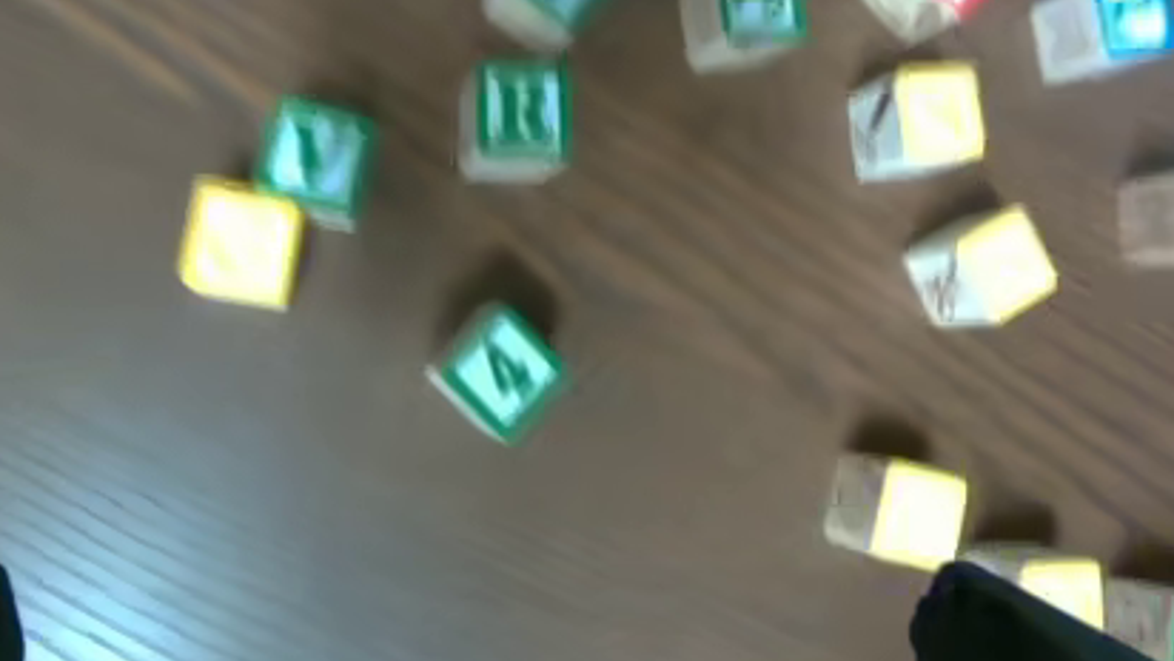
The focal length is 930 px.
Operator: Should the camera pan right to bring the green block seen at <317, 155> to the centre of the shot?
[A] yes [B] no
Robot: B
Operator: Which horizontal direction in the image must a gripper holding the green block seen at <317, 155> go to deliver it to the green-lettered block seen at <520, 92>, left or right?
[A] right [B] left
Robot: A
